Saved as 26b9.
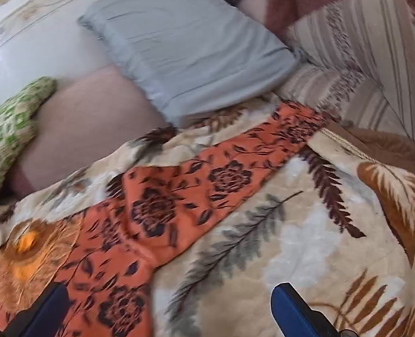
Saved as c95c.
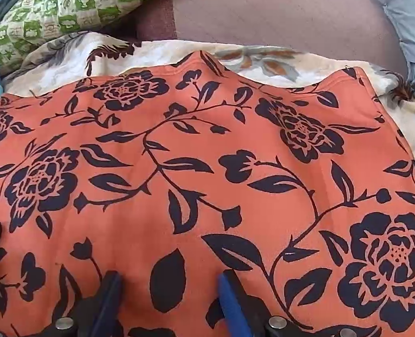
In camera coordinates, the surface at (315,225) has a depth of 13.3 cm.
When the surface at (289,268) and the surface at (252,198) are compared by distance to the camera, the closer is the surface at (289,268).
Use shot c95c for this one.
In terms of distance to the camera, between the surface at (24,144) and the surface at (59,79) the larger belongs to the surface at (59,79).
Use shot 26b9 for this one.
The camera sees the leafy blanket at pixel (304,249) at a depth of 25.4 cm.
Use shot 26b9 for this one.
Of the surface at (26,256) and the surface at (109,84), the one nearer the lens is the surface at (26,256).
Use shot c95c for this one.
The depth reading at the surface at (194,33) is 42.7 cm.
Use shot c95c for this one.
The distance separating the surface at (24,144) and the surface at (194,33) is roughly 37.1 cm.
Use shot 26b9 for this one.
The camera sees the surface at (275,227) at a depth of 29.7 cm.
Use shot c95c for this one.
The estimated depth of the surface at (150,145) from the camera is 17.2 cm.
